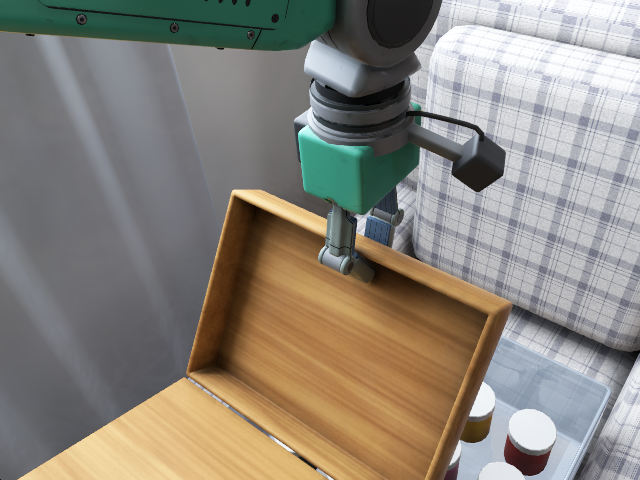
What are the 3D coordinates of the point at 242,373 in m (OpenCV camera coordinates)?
(-0.072, 0.123, 0.562)

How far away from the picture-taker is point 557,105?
2.149 feet

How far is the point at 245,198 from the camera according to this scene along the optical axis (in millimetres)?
503

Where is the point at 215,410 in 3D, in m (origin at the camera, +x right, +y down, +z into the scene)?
(-0.090, 0.147, 0.525)

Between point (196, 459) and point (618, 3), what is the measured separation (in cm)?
61.6

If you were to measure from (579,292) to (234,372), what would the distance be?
1.460ft

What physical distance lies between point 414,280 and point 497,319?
3.07 inches

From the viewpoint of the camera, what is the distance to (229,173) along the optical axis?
93.7 centimetres

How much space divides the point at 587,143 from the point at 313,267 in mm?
350

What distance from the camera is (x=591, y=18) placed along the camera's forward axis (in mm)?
659

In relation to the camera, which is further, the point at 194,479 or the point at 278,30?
the point at 194,479

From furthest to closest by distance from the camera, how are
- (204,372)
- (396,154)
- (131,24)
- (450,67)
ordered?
1. (450,67)
2. (204,372)
3. (396,154)
4. (131,24)

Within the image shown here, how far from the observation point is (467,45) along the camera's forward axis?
702mm

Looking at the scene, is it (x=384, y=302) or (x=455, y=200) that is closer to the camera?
(x=384, y=302)

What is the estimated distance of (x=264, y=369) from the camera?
54.7 cm

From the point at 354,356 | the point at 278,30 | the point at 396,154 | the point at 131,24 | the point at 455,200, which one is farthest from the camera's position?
the point at 455,200

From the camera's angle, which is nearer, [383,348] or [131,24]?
[131,24]

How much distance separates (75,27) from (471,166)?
0.759ft

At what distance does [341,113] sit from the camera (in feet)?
1.19

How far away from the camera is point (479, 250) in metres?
0.82

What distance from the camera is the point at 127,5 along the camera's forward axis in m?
0.24

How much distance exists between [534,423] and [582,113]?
1.106 feet

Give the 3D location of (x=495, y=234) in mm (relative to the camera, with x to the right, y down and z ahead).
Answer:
(227, -7, 790)
